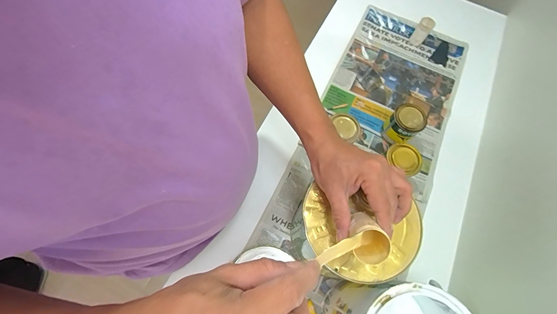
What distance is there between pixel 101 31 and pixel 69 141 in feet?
0.231

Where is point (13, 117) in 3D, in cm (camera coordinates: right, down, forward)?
(-13.9, -2.1, 14.0)

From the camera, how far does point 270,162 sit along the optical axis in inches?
23.56

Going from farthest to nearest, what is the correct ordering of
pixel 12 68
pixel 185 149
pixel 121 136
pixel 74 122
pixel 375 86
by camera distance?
1. pixel 375 86
2. pixel 185 149
3. pixel 121 136
4. pixel 74 122
5. pixel 12 68

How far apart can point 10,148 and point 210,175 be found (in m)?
0.162

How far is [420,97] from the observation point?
0.686 metres

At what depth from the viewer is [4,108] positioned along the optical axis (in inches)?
5.32

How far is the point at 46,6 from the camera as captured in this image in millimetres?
133

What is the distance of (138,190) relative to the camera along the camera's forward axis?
0.234 m

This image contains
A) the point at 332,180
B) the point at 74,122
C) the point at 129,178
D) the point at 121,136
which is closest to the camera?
the point at 74,122

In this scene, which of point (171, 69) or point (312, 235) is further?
point (312, 235)

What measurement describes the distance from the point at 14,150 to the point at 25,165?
0.011 metres

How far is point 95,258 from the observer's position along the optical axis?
1.000 ft

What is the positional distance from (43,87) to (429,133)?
70.7 centimetres

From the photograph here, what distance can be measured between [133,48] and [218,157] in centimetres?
13.6

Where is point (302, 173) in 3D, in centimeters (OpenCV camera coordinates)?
(5.3, 3.6, 59.2)

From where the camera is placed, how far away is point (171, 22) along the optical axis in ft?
0.593

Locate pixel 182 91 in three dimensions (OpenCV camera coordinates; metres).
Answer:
(-0.079, -0.054, 0.219)

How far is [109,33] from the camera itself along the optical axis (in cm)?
16.0

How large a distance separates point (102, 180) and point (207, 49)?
0.425 feet

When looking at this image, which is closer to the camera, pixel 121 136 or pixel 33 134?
pixel 33 134

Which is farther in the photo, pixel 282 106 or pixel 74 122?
pixel 282 106

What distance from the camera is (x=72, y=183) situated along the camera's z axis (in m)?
0.183
